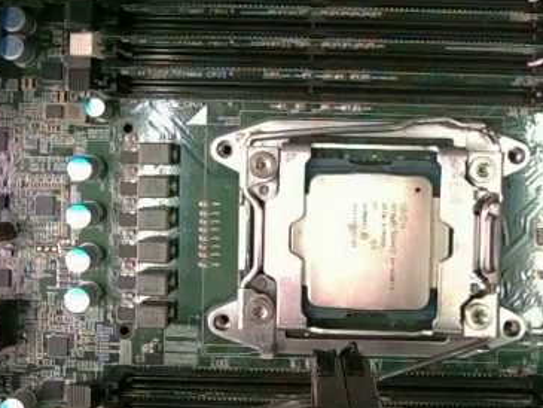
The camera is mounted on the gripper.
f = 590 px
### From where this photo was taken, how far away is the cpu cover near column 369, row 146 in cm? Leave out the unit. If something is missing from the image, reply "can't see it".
18.4

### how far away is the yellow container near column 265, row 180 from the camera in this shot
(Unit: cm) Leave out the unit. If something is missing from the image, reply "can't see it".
can't see it

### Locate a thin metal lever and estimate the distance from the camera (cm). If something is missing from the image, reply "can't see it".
column 439, row 356, 19.0 cm

